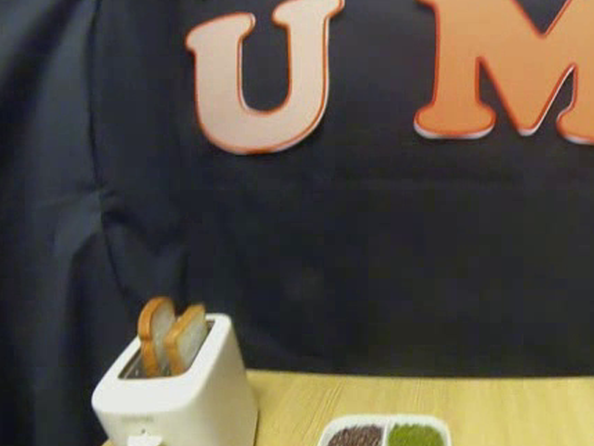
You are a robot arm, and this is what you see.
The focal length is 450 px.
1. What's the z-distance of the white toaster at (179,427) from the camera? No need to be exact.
36 centimeters
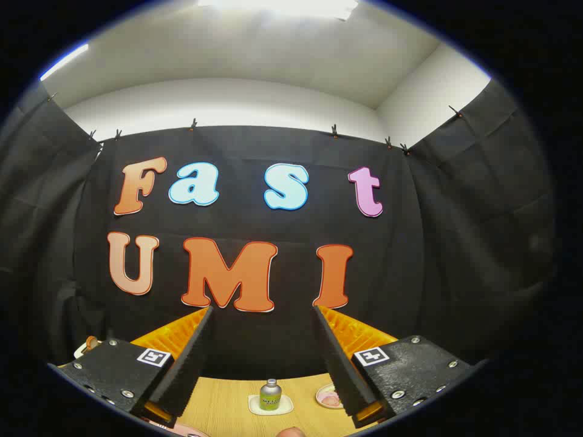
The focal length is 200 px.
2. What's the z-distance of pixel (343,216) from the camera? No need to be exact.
77 centimeters
